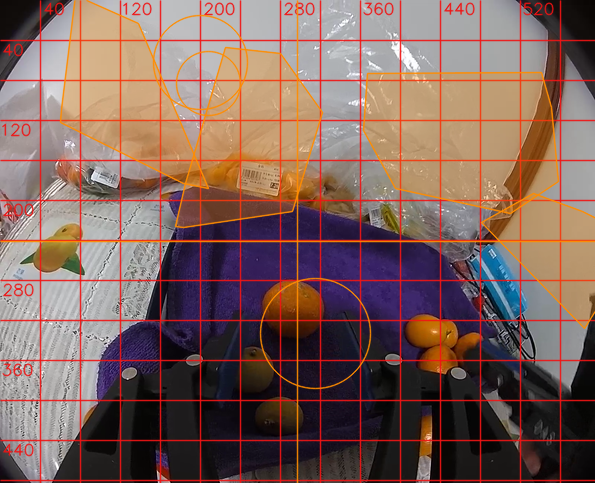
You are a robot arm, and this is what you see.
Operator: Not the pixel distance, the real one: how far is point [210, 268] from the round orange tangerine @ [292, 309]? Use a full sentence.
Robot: The estimated distance from the round orange tangerine @ [292, 309] to point [210, 268] is 7.0 centimeters.
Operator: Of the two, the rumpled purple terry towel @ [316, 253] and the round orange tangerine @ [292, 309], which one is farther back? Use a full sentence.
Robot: Between the rumpled purple terry towel @ [316, 253] and the round orange tangerine @ [292, 309], the greater distance from the camera belongs to the rumpled purple terry towel.
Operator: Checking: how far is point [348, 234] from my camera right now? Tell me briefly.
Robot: The z-distance from the camera to point [348, 234] is 25.4 centimeters.
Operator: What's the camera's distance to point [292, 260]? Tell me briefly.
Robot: Point [292, 260] lies at roughly 21.9 centimeters from the camera.
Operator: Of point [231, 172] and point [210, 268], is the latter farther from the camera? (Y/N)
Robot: N.
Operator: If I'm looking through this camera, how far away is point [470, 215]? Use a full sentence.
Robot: Judging by eye, point [470, 215] is 24.8 centimeters from the camera.
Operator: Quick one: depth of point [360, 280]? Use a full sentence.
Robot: In this image, the depth of point [360, 280] is roughly 23.2 centimeters.
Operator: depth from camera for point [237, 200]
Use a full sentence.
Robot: Relative to the camera, point [237, 200] sits at a depth of 20.8 centimeters.
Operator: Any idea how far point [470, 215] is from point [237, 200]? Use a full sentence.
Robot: The real-world distance between point [470, 215] and point [237, 200] is approximately 30.5 centimeters.
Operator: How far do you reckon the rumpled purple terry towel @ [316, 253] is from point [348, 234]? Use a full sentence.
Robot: Point [348, 234] lies at a distance from the rumpled purple terry towel @ [316, 253] of about 4.6 centimeters.
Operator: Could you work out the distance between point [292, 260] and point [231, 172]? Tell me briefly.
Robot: Going straight from point [292, 260] to point [231, 172] covers 14.3 centimeters.
